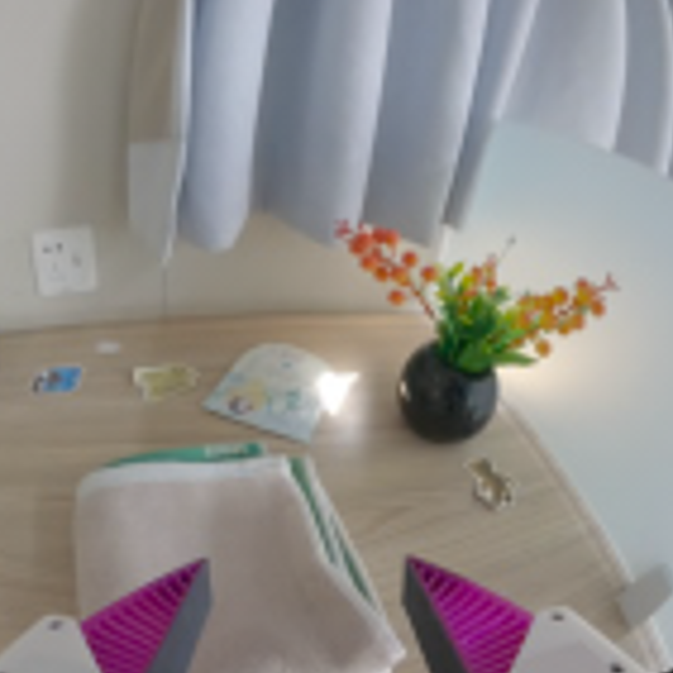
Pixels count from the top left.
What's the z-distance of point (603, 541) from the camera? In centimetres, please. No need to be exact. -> 32
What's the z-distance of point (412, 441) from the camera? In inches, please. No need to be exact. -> 16
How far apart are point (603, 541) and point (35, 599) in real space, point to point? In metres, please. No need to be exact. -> 0.51
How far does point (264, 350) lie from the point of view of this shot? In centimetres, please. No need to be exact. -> 50
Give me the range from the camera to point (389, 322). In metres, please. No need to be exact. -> 0.63
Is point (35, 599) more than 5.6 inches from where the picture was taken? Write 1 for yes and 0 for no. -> 1
